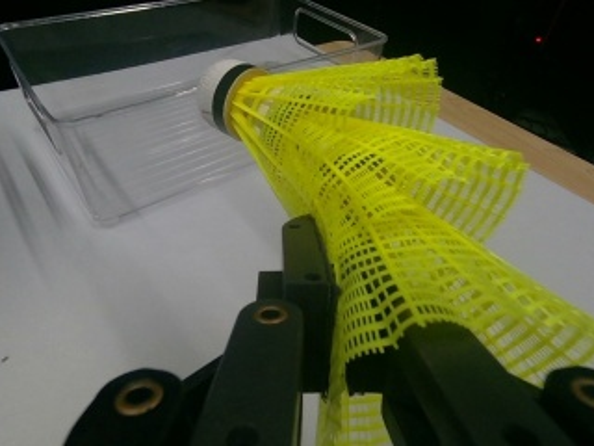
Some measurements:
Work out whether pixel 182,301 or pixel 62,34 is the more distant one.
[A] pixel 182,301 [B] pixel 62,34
[B] pixel 62,34

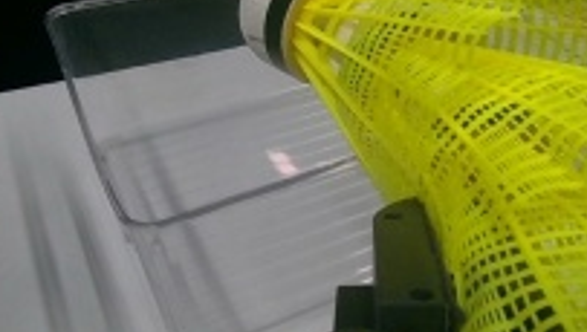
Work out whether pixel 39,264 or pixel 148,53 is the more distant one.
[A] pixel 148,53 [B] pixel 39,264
[A] pixel 148,53

